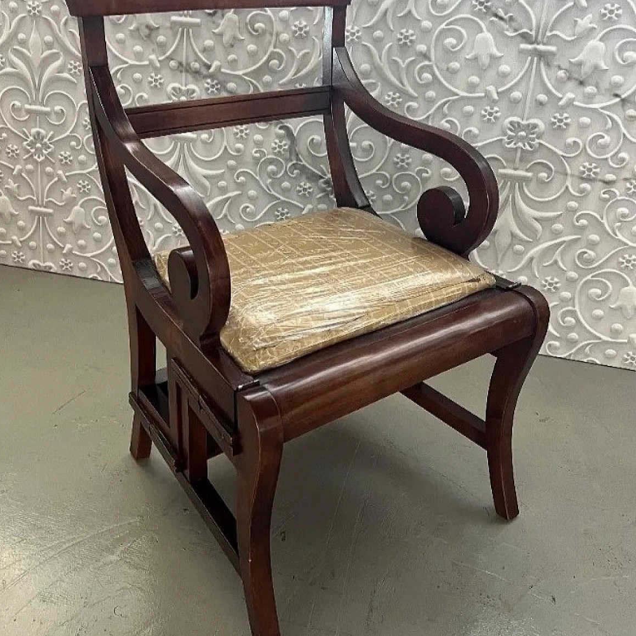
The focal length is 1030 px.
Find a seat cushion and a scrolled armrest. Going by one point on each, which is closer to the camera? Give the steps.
Seat cushion: at (331, 284), depth ≈ 156.1 cm
Scrolled armrest: at (184, 207), depth ≈ 139.4 cm
Depths: 139.4 < 156.1
Closer: scrolled armrest
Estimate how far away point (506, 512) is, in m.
1.811
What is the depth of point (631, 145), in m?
2.035
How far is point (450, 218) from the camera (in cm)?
167.6
